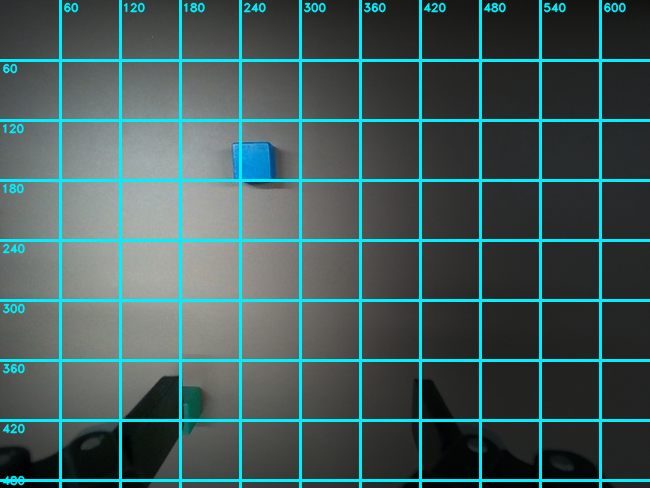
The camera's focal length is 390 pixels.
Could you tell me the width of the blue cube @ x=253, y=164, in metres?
0.055
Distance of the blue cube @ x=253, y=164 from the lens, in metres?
0.510
